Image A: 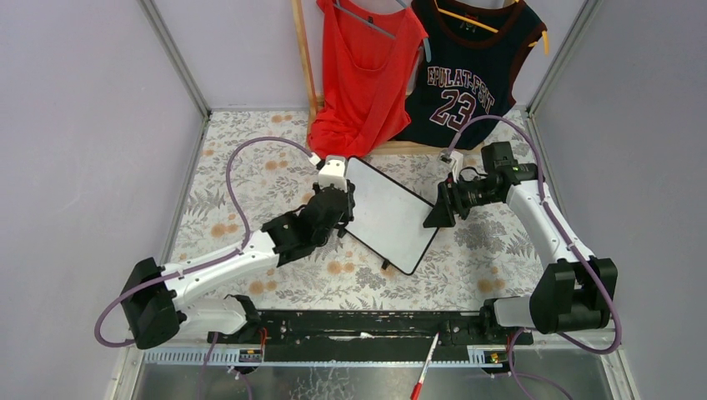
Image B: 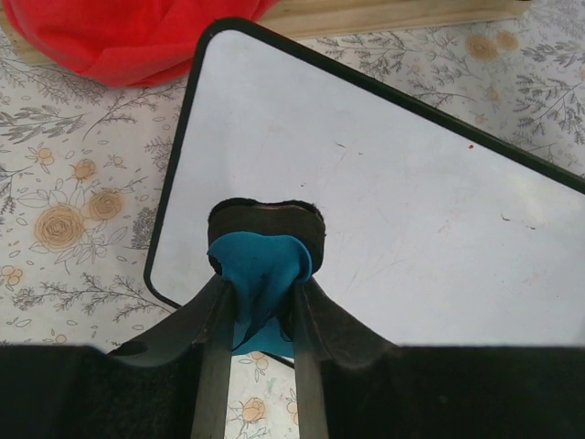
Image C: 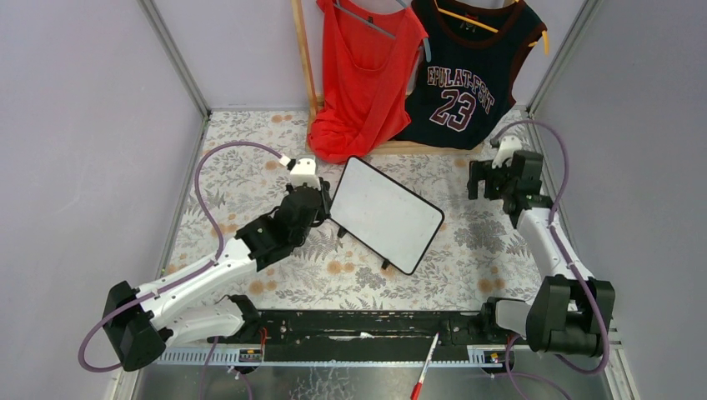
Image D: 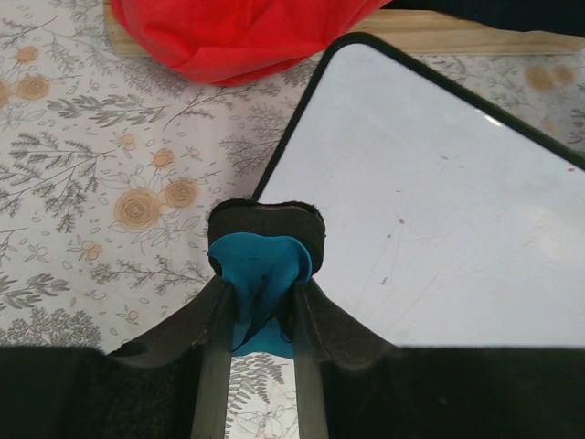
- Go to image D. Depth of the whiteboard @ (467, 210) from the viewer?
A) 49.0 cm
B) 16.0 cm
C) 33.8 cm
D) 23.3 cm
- D
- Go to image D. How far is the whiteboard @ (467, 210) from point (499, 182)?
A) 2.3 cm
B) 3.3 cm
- A
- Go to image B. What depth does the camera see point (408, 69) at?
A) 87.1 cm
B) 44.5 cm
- B
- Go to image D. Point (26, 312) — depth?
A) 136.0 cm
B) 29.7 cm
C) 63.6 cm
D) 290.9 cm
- B
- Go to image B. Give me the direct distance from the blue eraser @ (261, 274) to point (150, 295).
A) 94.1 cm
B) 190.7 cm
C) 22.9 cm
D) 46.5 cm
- C
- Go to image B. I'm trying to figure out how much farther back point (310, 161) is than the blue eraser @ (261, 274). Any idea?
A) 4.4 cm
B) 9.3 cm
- B
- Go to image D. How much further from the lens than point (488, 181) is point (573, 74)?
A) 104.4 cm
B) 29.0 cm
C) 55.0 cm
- B
